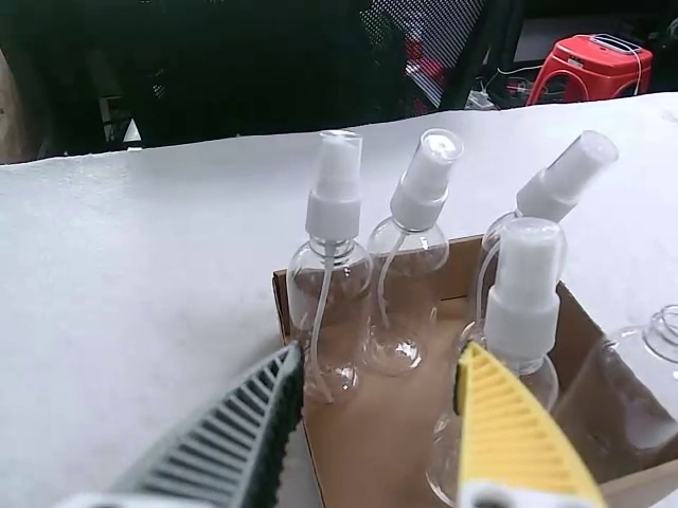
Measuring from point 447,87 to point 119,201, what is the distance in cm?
42.4

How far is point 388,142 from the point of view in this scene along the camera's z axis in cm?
50.6

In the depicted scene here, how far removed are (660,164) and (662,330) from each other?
0.38 metres

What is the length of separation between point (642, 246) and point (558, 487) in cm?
36.3

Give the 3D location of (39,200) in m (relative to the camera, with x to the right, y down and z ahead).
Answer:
(-0.267, -0.048, 0.425)

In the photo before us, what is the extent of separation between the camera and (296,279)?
0.22 meters

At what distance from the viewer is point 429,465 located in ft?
0.83

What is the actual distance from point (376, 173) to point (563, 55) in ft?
4.77

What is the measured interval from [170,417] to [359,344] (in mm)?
117

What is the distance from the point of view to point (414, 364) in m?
0.29

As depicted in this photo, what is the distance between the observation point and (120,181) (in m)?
0.45

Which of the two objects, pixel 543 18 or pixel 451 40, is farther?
pixel 543 18

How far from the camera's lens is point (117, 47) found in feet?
1.73

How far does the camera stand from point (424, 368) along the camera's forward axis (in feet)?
0.98

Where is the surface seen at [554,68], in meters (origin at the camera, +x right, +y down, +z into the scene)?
(0.734, -0.640, 1.643)

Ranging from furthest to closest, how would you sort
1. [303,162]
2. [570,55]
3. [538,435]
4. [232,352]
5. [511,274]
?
[570,55] → [303,162] → [232,352] → [511,274] → [538,435]

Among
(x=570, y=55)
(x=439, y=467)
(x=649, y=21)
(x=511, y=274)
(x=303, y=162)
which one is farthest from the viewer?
(x=649, y=21)

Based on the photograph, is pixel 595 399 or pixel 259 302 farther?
pixel 259 302

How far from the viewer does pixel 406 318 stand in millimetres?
272

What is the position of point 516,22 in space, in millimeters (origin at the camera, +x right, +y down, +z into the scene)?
(763, -1007, 2077)

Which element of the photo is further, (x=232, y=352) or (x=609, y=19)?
(x=609, y=19)

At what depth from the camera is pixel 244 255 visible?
0.38 m

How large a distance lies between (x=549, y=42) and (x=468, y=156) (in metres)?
2.04
